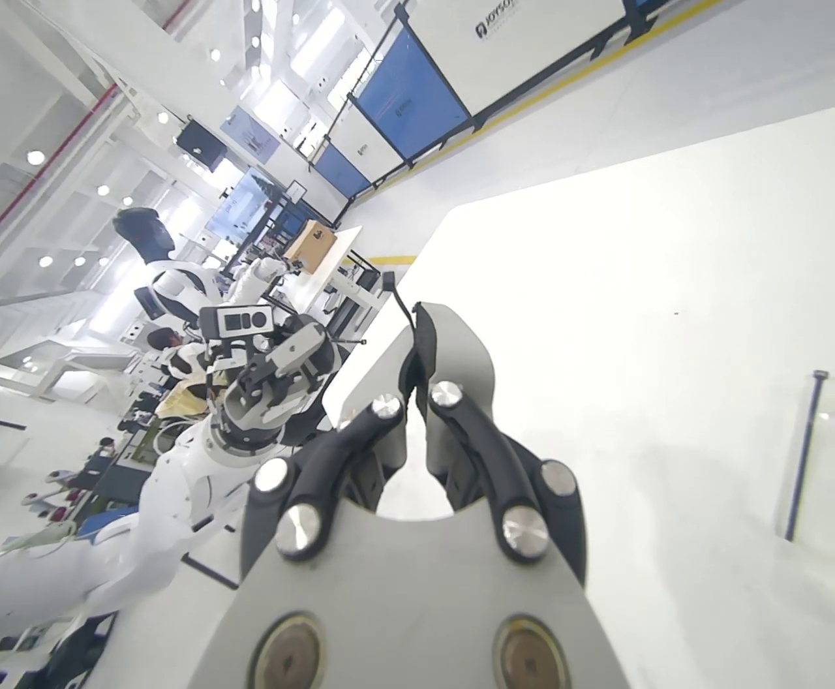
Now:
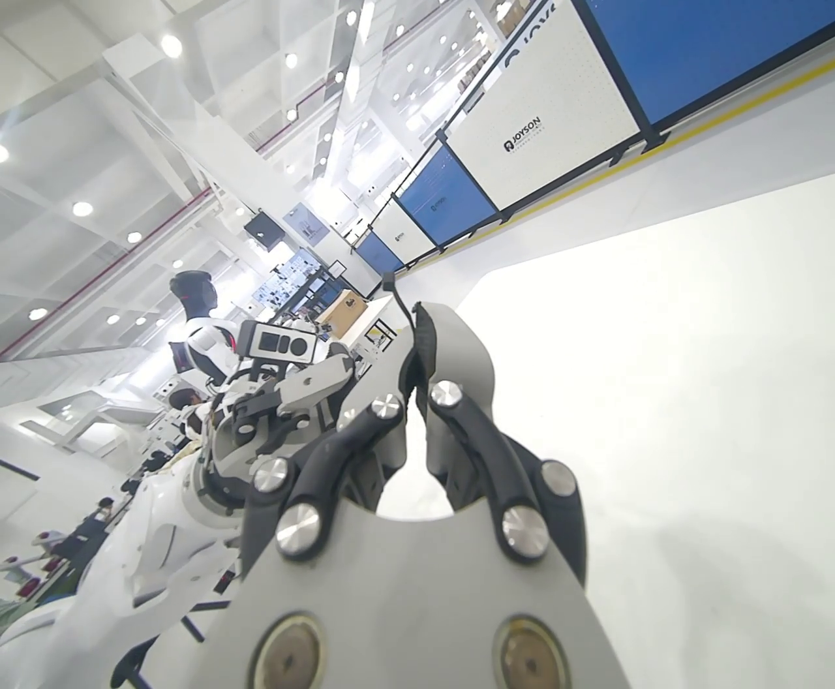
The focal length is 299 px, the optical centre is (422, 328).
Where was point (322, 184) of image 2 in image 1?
[260, 77]
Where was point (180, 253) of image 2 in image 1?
[102, 176]
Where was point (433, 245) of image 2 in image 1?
[401, 159]
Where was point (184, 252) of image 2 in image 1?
[107, 174]
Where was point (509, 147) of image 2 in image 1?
[481, 32]
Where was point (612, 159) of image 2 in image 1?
[593, 50]
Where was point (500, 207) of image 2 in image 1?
[472, 112]
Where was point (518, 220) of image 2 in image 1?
[493, 128]
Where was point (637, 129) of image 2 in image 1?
[623, 11]
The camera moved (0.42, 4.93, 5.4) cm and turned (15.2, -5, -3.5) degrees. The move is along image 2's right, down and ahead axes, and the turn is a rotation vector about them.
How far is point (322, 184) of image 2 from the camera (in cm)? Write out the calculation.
Same point in image 1: (260, 77)
Lens distortion: small
Without the rotation = (260, 77) rotated by (-15.2, 5, 3.5) degrees = (325, 189)
Shift in y = 189 - 184 = 5 px, too small to triangulate
Estimated depth ≈ 568.5 cm
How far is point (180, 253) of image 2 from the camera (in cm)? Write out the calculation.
Same point in image 1: (102, 176)
Lens distortion: too large to triangulate
Estimated depth ≈ 495.5 cm
